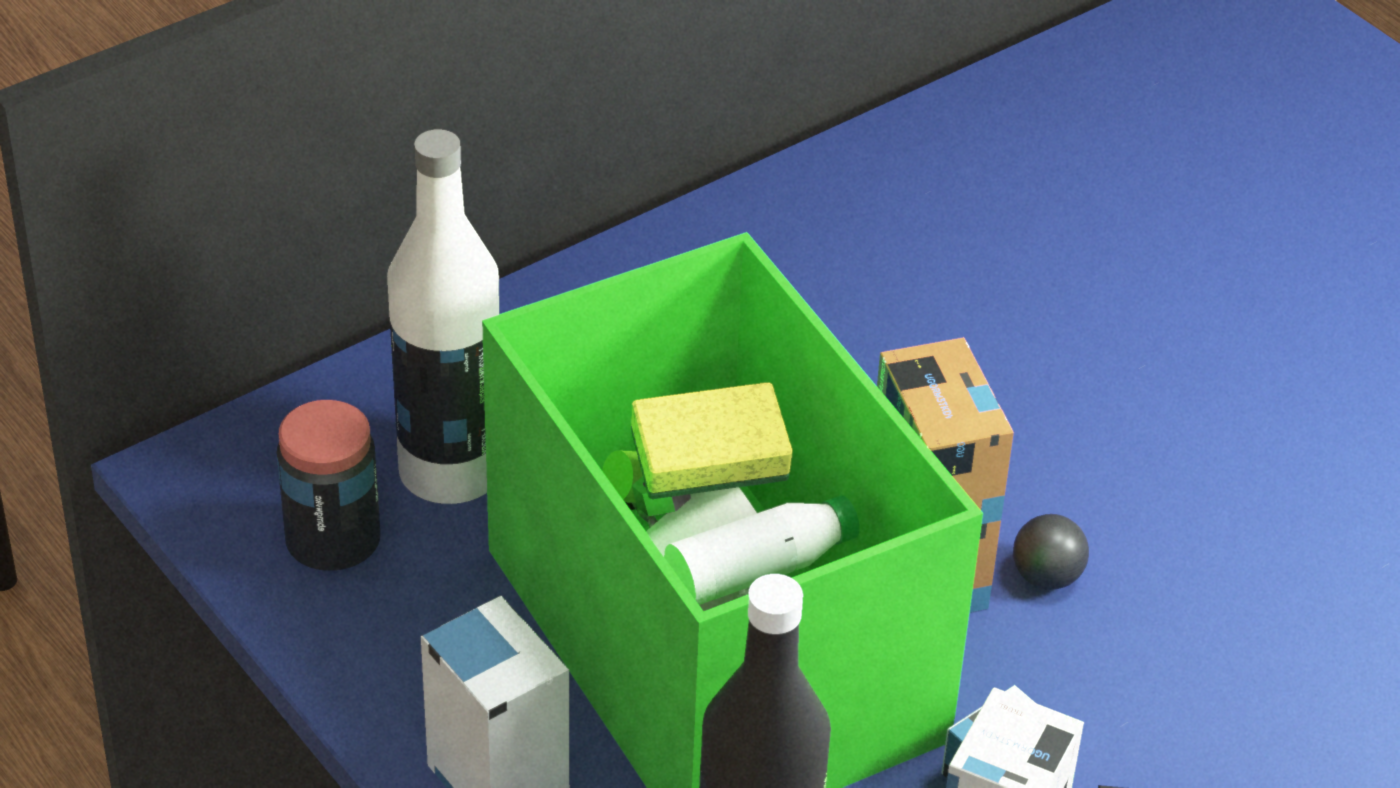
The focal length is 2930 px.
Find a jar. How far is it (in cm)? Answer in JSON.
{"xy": [328, 485], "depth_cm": 199.6}
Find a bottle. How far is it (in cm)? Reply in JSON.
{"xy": [767, 704], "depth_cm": 168.5}
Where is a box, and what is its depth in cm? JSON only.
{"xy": [495, 703], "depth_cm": 180.9}
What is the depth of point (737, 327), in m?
2.050
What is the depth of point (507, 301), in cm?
227.3
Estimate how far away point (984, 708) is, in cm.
182.8
